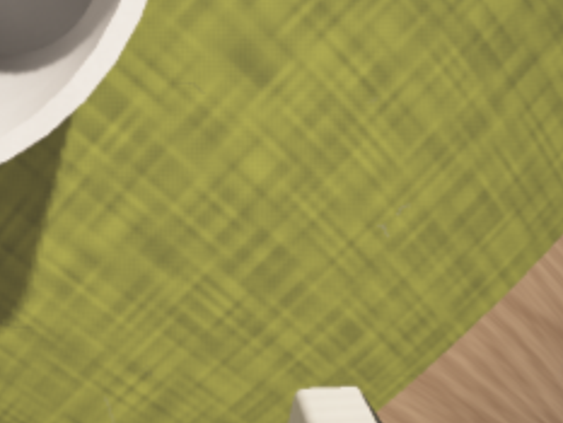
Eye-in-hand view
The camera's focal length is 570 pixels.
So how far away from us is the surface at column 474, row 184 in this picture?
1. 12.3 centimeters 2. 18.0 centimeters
2
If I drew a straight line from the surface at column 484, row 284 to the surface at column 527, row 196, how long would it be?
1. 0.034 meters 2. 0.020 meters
1
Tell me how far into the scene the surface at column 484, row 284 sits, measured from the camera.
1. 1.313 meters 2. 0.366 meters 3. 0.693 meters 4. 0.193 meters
4
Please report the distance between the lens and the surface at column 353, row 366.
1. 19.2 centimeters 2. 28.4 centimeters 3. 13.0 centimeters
1
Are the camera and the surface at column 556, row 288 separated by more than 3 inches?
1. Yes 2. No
1
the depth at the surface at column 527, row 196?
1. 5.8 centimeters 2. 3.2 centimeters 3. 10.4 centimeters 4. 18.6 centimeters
4
